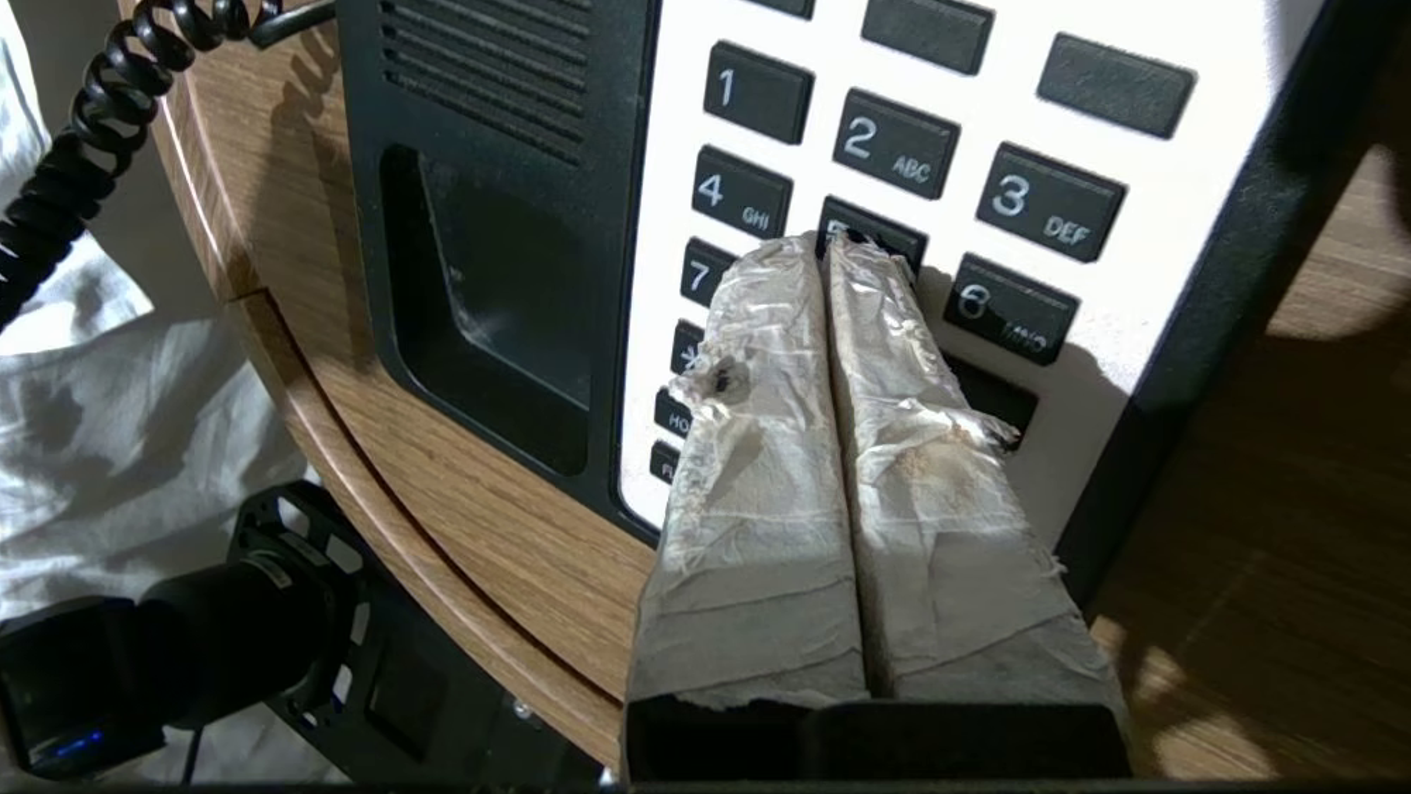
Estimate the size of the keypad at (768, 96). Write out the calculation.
Actual size ≈ 1.5 cm
Endpoints: (707, 73), (805, 111)
Size in pixels = √((805 - 707)² + (111 - 73)²) = 105 px
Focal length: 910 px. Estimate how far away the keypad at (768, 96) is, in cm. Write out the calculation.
Depth = focal length × actual size / size in pixels = 910 × 1.5 / 105 = 13.0 cm
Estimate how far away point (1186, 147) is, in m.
0.098
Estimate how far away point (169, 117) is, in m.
0.270
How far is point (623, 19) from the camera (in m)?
0.126
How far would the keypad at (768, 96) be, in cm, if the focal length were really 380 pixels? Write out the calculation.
Depth = focal length × actual size / size in pixels = 380 × 1.5 / 105 = 5.4 cm
